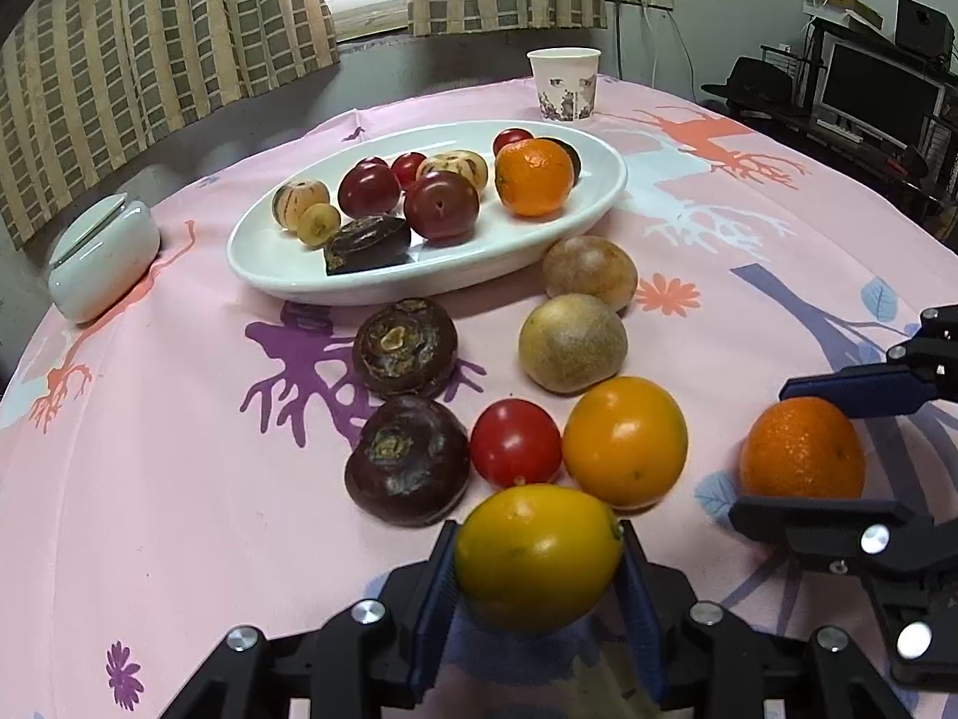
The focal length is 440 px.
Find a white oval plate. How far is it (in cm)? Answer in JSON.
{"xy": [506, 243], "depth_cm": 16.5}
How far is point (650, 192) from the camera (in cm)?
26.8
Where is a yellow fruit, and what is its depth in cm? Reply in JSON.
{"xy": [537, 553], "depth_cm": 9.3}
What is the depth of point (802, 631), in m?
0.105
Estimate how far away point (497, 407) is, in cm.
13.4
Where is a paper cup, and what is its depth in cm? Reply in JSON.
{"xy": [564, 73], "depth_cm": 31.5}
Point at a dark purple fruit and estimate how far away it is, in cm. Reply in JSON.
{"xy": [407, 466], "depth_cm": 12.5}
